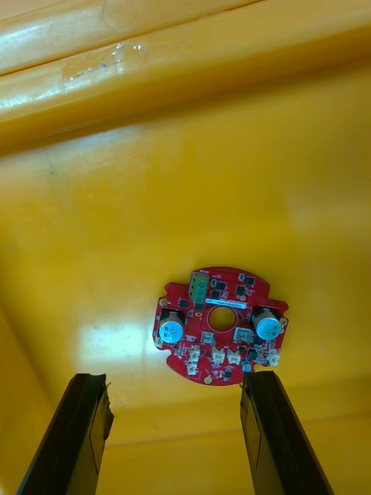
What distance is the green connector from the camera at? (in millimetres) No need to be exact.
202 millimetres
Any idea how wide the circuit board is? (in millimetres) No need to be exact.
91 millimetres
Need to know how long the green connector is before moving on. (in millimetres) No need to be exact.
22 millimetres
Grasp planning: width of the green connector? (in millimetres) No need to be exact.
12 millimetres
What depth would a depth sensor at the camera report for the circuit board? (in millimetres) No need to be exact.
204 millimetres
